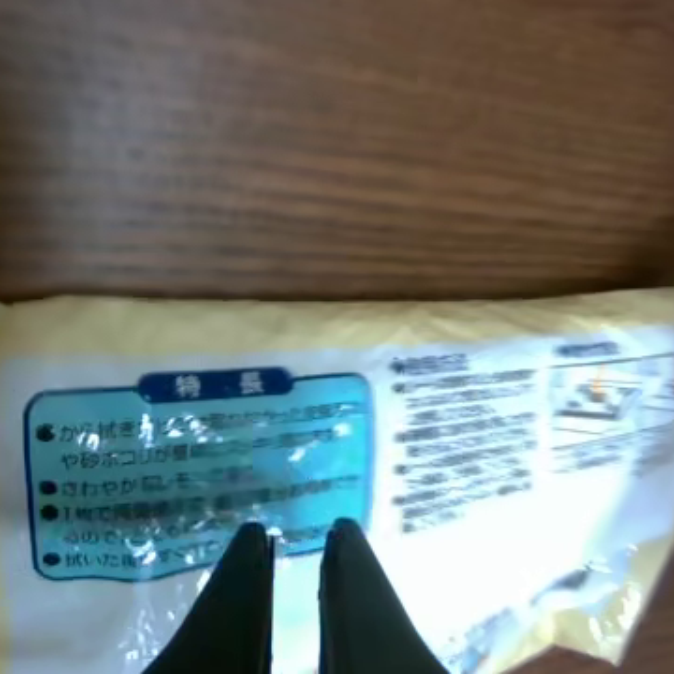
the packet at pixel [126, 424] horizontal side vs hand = left
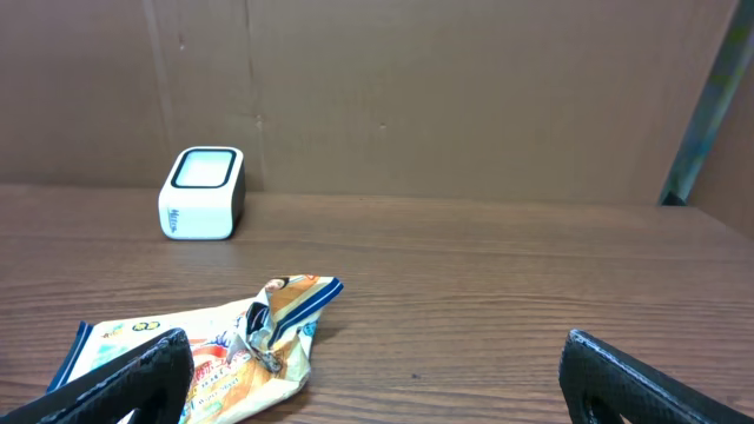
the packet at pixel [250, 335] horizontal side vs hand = left
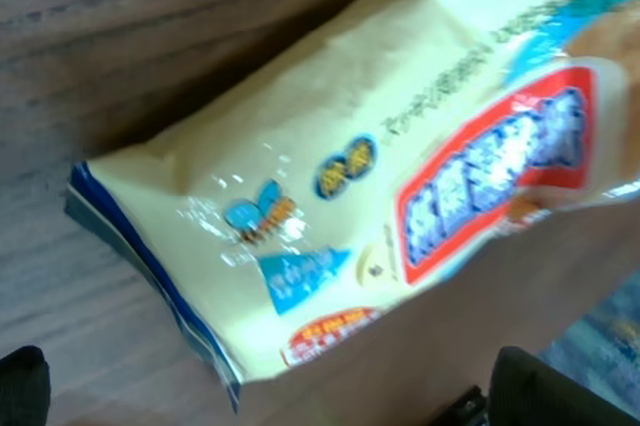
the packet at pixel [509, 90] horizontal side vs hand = right
